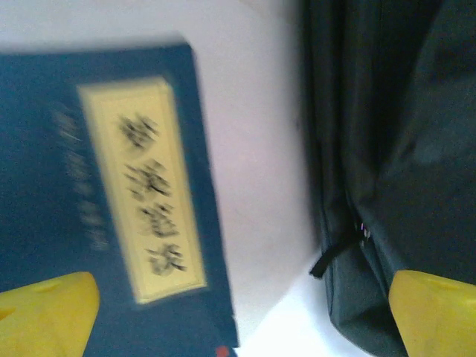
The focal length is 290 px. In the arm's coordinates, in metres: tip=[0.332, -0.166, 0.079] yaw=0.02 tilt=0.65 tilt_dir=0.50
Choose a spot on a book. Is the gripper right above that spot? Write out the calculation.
Book: pixel (112, 209)
Where the gripper would land: (183, 240)
Error right in the picture ≈ -0.028 m
Error up in the picture ≈ 0.019 m
Picture right, in the arm's axes = (cos(yaw), sin(yaw)) = (cos(0.02), sin(0.02)) = (1.000, 0.020)
Picture up, in the arm's axes = (-sin(yaw), cos(yaw)) = (-0.020, 1.000)
Move = error right × picture right + error up × picture up = -0.028 × (1.000, 0.020) + 0.019 × (-0.020, 1.000) = (-0.028, 0.018) m
Goal = tip + move = (0.332, -0.166) + (-0.028, 0.018) = (0.304, -0.148) m
Distance to move = √((-0.028)² + 0.018²) = 0.033 m
Lined up (within 0.02 m)? 0.033 ≥ 0.02, so no
